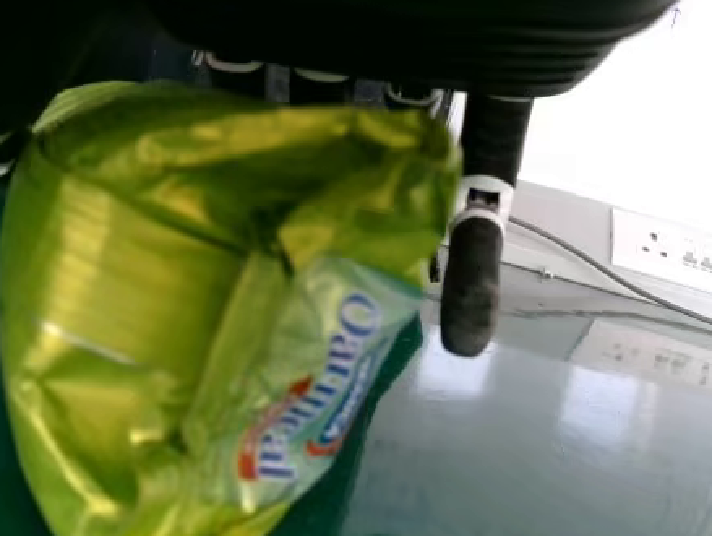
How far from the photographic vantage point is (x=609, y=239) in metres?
0.633

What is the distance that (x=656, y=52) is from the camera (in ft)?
2.279

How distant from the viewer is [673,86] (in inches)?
27.45

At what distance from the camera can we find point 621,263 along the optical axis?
602 millimetres

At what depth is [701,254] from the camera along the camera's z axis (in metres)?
0.626

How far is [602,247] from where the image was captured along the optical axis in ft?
2.037

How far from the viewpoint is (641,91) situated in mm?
699

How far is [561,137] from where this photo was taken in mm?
709
